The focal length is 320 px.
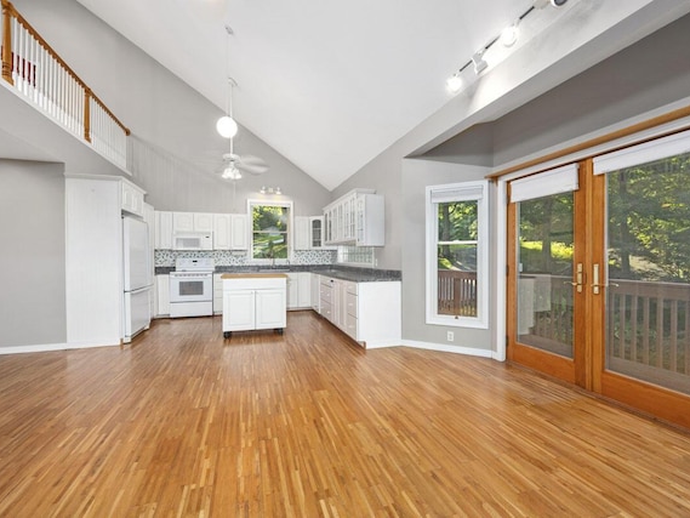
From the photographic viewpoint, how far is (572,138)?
9.46 ft

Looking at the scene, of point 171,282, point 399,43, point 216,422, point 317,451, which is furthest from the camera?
point 171,282

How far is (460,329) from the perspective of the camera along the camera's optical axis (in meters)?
3.99

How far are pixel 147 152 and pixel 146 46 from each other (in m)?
2.15

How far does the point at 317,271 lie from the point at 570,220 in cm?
529

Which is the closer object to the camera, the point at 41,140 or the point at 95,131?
the point at 41,140

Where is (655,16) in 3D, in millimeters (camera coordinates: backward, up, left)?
(-1716, 1324, -1695)

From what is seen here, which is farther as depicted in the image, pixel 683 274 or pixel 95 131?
pixel 95 131

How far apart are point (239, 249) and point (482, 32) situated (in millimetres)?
6218

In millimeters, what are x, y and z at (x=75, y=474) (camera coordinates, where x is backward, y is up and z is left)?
(-1780, -1202, 1500)

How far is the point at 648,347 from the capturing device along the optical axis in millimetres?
2458

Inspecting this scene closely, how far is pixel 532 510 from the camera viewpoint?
1.50 meters

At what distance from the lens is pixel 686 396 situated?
7.27ft

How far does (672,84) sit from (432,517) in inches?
124

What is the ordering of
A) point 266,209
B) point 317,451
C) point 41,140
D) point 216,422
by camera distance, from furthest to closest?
point 266,209 > point 41,140 > point 216,422 > point 317,451

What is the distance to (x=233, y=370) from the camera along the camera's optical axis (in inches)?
136

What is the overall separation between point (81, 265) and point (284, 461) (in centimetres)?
424

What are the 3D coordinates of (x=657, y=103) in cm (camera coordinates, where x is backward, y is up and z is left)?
(-226, 112, -225)

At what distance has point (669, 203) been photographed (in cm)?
233

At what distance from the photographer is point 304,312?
23.8ft

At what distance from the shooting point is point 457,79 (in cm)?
273

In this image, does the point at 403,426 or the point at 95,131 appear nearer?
the point at 403,426

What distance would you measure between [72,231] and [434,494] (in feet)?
17.0
